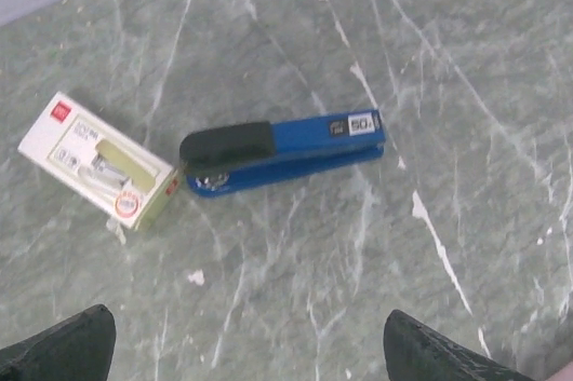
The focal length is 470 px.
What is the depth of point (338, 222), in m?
0.360
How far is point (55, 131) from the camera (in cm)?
34.8
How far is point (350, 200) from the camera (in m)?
0.361
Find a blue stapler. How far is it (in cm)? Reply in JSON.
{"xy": [247, 155], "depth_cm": 31.7}
